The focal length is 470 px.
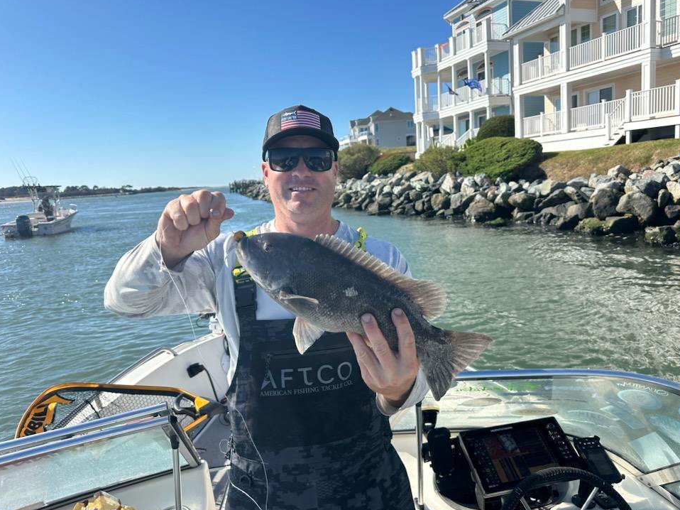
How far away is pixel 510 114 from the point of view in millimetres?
38655

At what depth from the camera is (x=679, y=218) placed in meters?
18.7

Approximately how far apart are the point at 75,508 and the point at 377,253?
2105 mm

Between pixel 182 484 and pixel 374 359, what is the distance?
5.79ft

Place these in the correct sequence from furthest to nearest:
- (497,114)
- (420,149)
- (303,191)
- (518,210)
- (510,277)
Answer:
(420,149), (497,114), (518,210), (510,277), (303,191)

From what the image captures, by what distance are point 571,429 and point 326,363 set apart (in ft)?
8.77

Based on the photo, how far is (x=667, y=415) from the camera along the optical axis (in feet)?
11.6

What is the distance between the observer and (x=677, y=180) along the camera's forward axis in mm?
19458

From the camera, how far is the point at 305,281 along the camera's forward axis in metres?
2.40

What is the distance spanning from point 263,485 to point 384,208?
37.6m

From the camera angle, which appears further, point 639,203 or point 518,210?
point 518,210

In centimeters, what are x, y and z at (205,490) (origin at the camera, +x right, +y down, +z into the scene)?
(-89, 155, 310)

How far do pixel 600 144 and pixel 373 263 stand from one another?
99.9ft

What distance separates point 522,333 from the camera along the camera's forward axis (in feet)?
36.8

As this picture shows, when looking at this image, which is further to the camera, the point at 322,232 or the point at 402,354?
the point at 322,232

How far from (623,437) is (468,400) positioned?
1.30 metres

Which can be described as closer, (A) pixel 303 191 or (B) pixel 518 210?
(A) pixel 303 191

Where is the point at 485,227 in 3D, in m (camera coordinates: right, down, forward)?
(8.25, -1.55, 26.35)

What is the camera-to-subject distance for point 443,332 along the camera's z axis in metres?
2.44

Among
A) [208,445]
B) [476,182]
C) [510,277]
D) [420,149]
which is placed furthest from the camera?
[420,149]

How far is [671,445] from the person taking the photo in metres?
3.56

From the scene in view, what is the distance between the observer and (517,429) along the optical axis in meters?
3.67

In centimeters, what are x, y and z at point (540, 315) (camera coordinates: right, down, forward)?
(528, 160, 1219)
